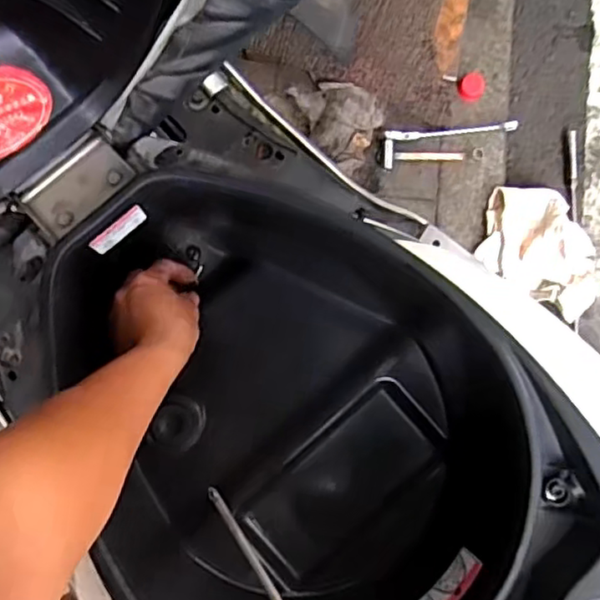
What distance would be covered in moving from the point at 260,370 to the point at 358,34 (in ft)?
2.24

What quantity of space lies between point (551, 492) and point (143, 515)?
1.112 feet

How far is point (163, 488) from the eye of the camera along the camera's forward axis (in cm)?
57.1

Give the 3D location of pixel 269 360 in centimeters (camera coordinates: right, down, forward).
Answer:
(-2.9, 5.8, 60.9)

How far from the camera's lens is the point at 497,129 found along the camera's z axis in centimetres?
110.3

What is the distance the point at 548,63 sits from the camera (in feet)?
3.85

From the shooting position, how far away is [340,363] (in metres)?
0.59

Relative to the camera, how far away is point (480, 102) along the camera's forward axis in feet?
3.66

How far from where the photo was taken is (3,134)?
0.43m

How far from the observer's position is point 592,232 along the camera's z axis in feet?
3.81

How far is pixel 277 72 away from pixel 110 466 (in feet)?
2.86

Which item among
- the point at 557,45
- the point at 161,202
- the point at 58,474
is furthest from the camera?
the point at 557,45

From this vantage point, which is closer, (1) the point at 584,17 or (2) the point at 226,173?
(2) the point at 226,173

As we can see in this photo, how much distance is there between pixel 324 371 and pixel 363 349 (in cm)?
4.1

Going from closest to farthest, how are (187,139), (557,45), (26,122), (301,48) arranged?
(26,122) → (187,139) → (301,48) → (557,45)

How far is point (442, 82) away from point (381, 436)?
72.4 centimetres

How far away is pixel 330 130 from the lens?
1.06m

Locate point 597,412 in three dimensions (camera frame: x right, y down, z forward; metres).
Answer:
(0.227, 0.086, 0.486)

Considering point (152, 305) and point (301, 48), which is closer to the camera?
point (152, 305)

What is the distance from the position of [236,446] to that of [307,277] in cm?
17.6

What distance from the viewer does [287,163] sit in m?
0.76

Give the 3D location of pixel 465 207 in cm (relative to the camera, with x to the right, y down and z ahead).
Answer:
(28.5, -15.9, 110.4)

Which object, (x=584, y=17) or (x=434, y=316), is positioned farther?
(x=584, y=17)
